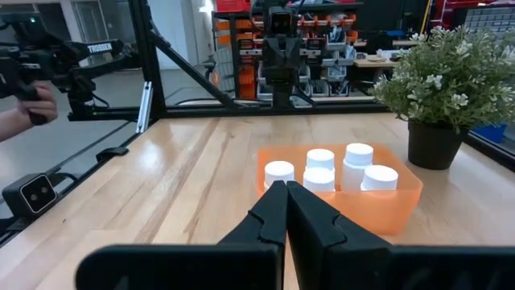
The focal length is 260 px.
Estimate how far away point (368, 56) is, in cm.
256.6
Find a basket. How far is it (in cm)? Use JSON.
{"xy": [380, 209], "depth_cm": 27.7}
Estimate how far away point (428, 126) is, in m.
0.399
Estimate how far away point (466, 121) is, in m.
0.358
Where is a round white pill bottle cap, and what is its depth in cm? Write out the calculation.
Location: (360, 151)
Edges: (345, 154), (372, 154)
Span in pixels = 372 - 345 = 27 px
True span ~ 3.3 cm
Depth = focal length * true span / span in pixels = 260 * 3.3 / 27 = 31.8 cm
